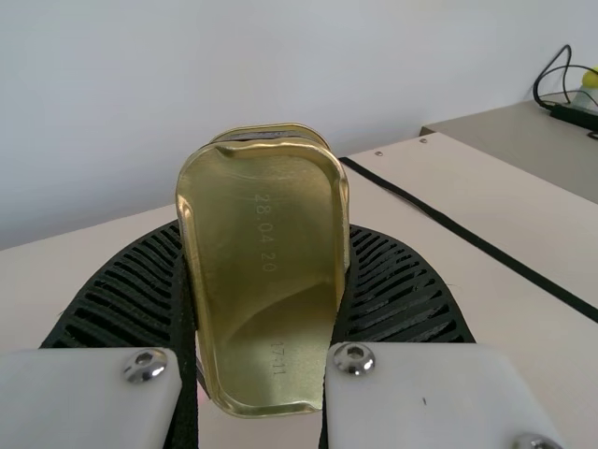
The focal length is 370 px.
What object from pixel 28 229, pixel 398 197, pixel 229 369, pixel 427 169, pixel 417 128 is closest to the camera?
pixel 229 369

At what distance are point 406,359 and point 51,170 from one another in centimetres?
43.8

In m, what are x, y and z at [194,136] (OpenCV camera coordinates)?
(-0.135, -0.107, 0.471)

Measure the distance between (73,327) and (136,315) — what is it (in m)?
0.013

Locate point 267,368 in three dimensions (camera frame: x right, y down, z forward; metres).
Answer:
(-0.010, 0.046, 0.113)

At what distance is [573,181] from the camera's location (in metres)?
0.676

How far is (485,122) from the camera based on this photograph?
87.0 centimetres

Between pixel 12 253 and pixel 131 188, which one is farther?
pixel 131 188

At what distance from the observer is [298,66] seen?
0.510m

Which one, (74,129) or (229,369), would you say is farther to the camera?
(74,129)

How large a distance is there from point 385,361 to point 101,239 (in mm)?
397

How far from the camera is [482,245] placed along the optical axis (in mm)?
462

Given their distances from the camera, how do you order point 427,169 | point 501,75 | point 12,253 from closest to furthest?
point 12,253 < point 427,169 < point 501,75

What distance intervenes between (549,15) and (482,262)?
74.5 centimetres

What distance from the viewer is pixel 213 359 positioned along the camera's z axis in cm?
11.1

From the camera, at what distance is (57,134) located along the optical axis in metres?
0.374

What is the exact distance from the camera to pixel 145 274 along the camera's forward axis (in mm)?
97

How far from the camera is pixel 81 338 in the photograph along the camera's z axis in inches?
3.11

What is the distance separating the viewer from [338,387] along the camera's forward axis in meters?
0.061

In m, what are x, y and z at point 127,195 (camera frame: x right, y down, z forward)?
(-0.216, -0.029, 0.456)

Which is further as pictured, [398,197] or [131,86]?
[398,197]

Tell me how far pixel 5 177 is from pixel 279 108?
0.337 metres
